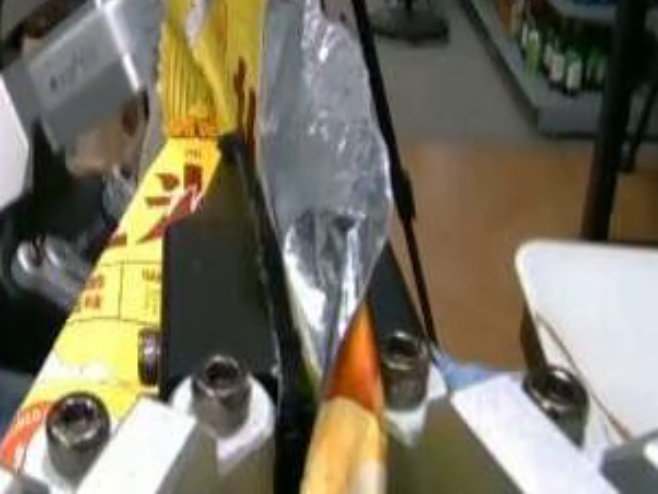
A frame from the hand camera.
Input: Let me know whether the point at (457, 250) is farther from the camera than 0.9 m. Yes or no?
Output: yes
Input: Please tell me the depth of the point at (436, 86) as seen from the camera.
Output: 3.17 m
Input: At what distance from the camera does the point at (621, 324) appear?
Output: 0.51 m
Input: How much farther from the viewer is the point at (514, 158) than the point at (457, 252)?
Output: 0.48 m
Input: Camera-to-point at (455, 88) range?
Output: 3.15 m
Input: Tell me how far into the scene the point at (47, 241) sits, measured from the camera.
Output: 0.23 m
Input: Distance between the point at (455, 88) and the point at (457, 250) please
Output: 1.08 m
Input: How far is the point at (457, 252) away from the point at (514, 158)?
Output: 0.61 m
